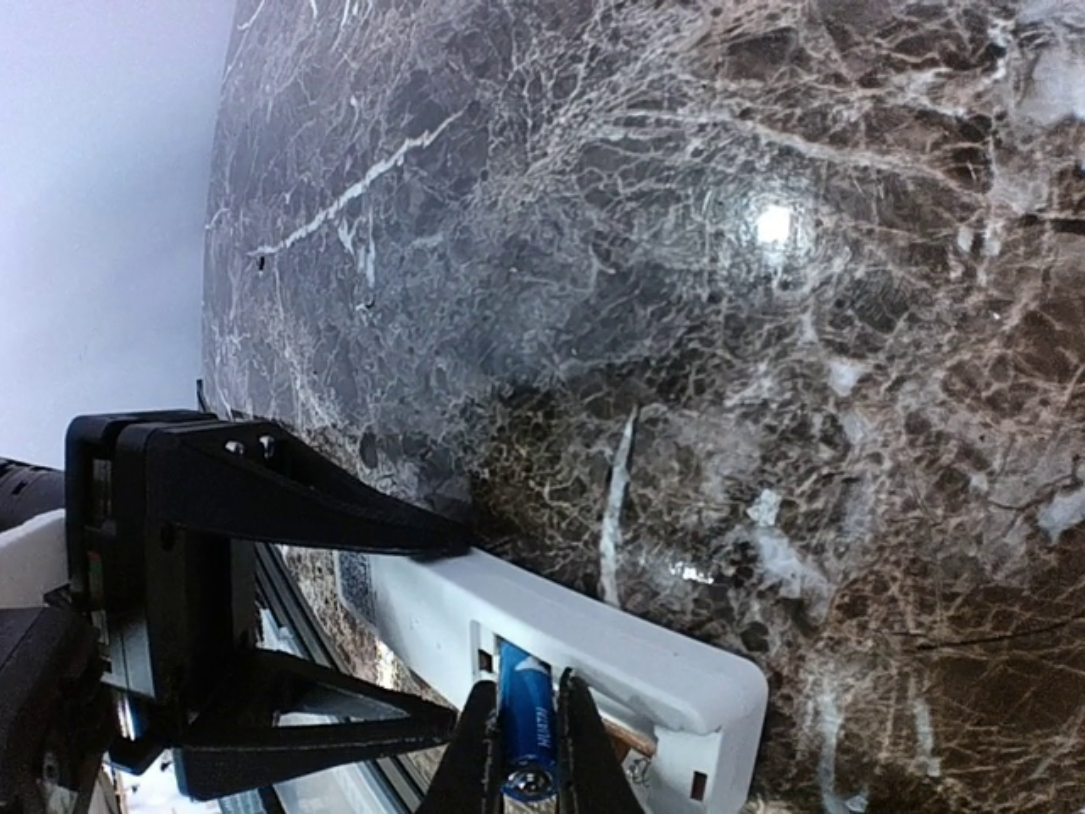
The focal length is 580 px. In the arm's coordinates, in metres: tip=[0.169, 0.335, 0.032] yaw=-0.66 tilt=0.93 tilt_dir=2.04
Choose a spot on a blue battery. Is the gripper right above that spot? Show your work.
Blue battery: at (526, 687)
Spot straight below the gripper: (528, 703)
Error right in the image ≈ -0.002 m
Error up in the image ≈ 0.002 m
Image right, in the arm's axes = (cos(yaw), sin(yaw)) = (cos(-0.66), sin(-0.66)) = (0.790, -0.613)
Image up, in the arm's axes = (-sin(yaw), cos(yaw)) = (0.613, 0.790)
Move = error right * image right + error up * image up = -0.002 * (0.790, -0.613) + 0.002 * (0.613, 0.790) = (0.000, 0.003) m
Goal = tip + move = (0.169, 0.335) + (0.000, 0.003) = (0.169, 0.338) m
Length of the move = sqrt(0.000^2 + 0.003^2) = 0.003 m
Lined up (within 0.02 m)? 0.003 < 0.02, so yes
